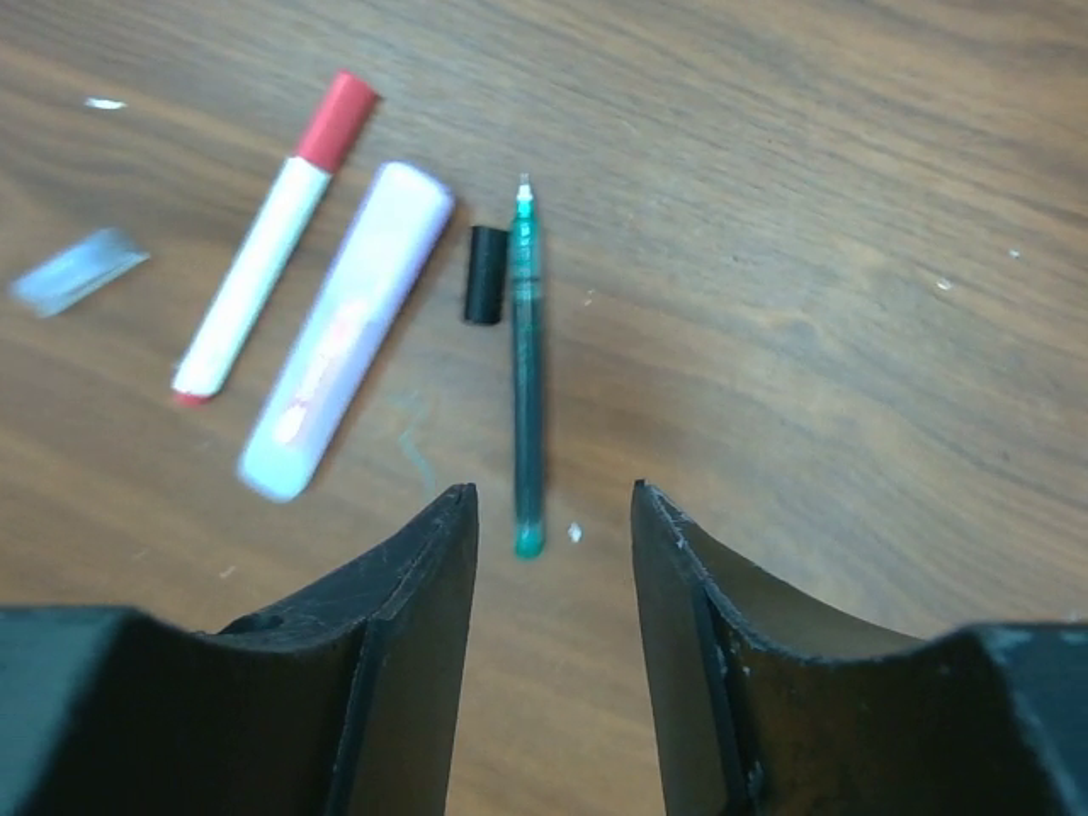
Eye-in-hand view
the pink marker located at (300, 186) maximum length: 12 cm
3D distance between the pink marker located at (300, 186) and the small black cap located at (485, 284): 7 cm
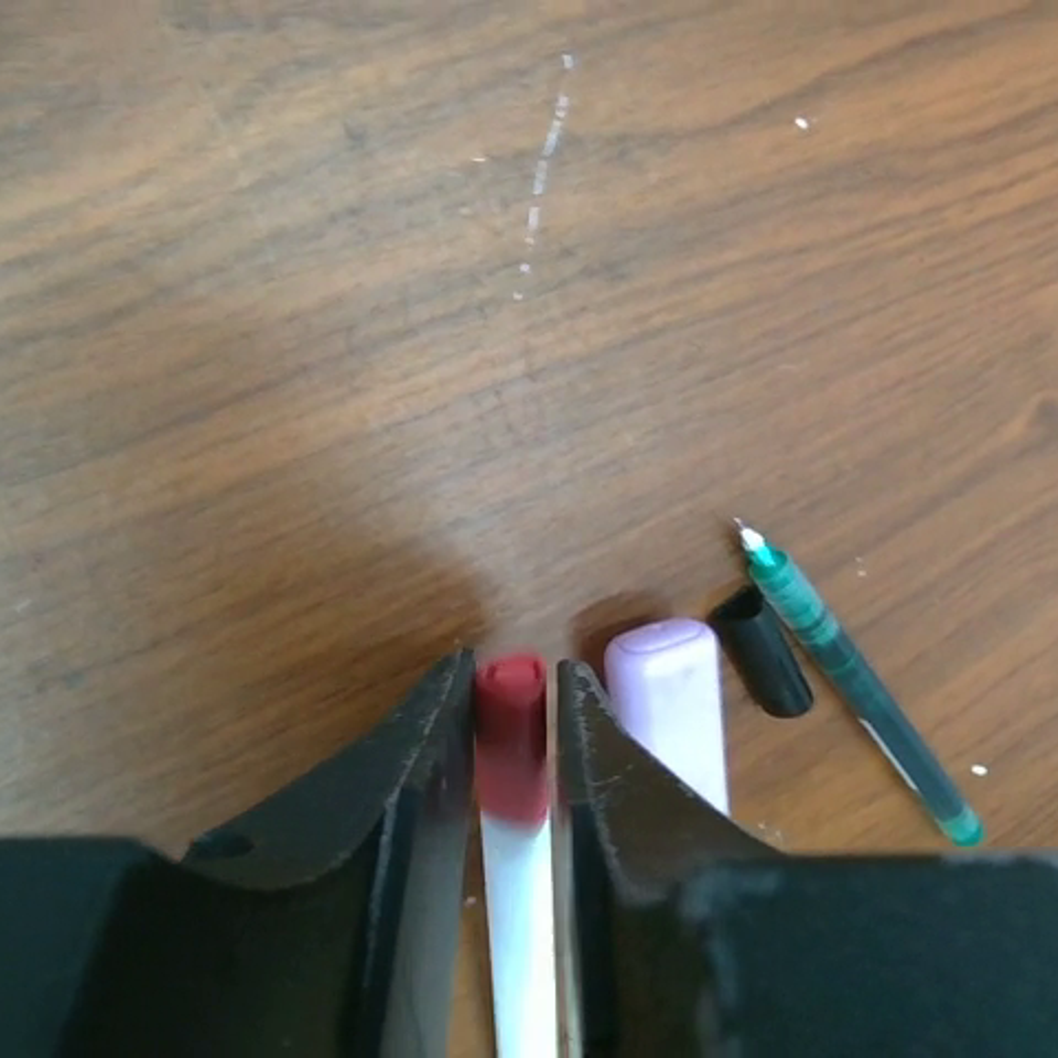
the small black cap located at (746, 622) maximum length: 3 cm
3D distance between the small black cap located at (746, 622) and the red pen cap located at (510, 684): 7 cm
